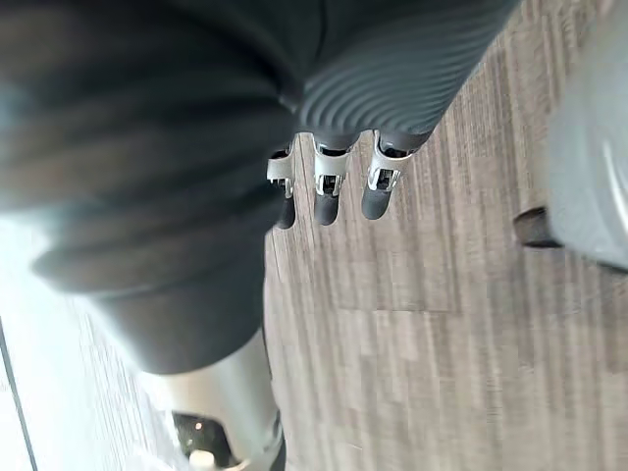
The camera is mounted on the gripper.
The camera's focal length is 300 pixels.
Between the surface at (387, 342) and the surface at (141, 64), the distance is 26.6 inches.
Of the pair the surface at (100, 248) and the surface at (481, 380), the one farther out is the surface at (481, 380).
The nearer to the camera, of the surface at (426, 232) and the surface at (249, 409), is the surface at (249, 409).
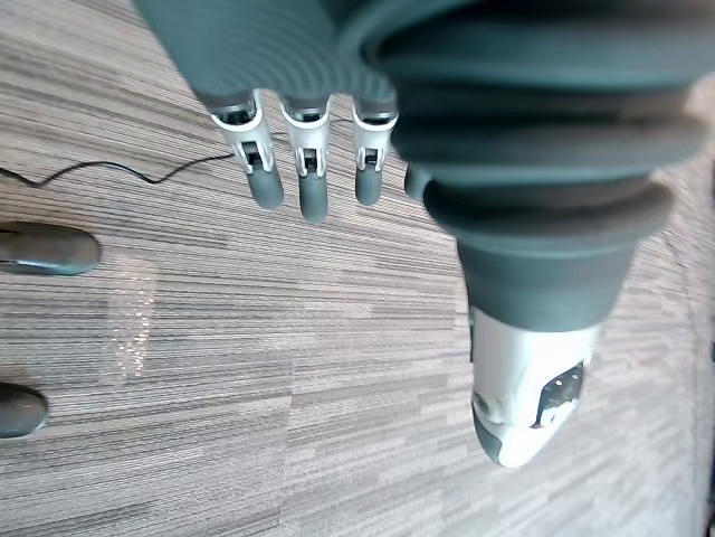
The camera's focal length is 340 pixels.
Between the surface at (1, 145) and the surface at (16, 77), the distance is 3.6 inches.
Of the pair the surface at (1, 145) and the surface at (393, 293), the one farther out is the surface at (393, 293).
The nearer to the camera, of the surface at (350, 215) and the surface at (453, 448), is the surface at (350, 215).
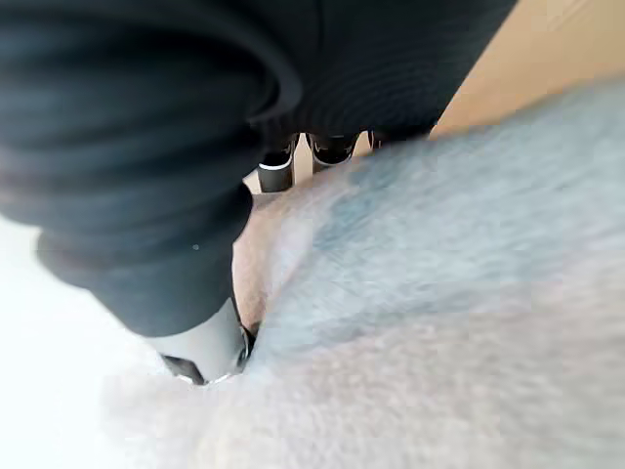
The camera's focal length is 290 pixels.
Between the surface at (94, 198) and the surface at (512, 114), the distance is 4.0 inches.
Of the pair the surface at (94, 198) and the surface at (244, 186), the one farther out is the surface at (244, 186).
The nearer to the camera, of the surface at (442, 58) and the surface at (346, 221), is the surface at (442, 58).
